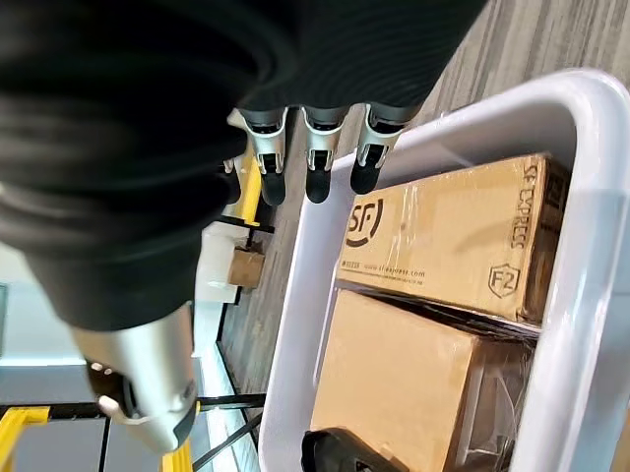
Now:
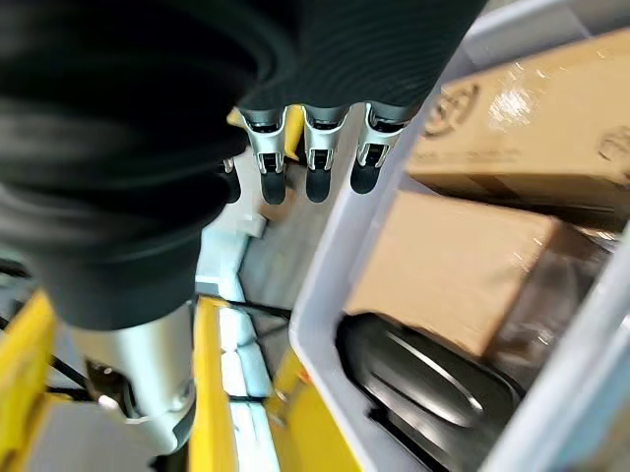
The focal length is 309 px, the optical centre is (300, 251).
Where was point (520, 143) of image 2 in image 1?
[425, 263]
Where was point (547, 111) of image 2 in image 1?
[441, 236]
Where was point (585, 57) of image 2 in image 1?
[462, 188]
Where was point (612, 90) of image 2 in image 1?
[491, 225]
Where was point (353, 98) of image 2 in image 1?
on the gripper
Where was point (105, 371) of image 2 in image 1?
on the gripper
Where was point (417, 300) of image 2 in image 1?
[372, 415]
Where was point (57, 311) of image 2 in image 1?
on the gripper
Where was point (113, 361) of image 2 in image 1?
on the gripper
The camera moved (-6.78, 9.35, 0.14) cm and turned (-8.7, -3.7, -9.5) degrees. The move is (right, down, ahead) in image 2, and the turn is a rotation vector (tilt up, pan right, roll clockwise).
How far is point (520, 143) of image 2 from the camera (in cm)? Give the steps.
Match in image 1: (425, 263)
Lens distortion: small
Without the rotation = (425, 263) rotated by (8.7, 3.7, 9.5) degrees = (449, 239)
Disparity in y = 239 - 143 = 96 px
Pixels from centre = 239 - 251 = -12 px
Depth = (focal length * move down - pixels from centre * move ahead) / disparity = (309 * 9.35 - (-12) * 0.14) / 96 = (2889.15 - (-1.68)) / 96 = 2890.83 / 96 = 30.1 cm
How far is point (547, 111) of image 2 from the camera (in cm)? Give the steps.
Match in image 1: (441, 236)
Lens distortion: small
Without the rotation = (441, 236) rotated by (8.7, 3.7, 9.5) degrees = (473, 214)
Disparity in y = 214 - 111 = 103 px
Pixels from centre = 214 - 251 = -37 px
Depth = (focal length * move down - pixels from centre * move ahead) / disparity = (309 * 9.35 - (-37) * 0.14) / 103 = (2889.15 - (-5.18)) / 103 = 2894.33 / 103 = 28.1 cm
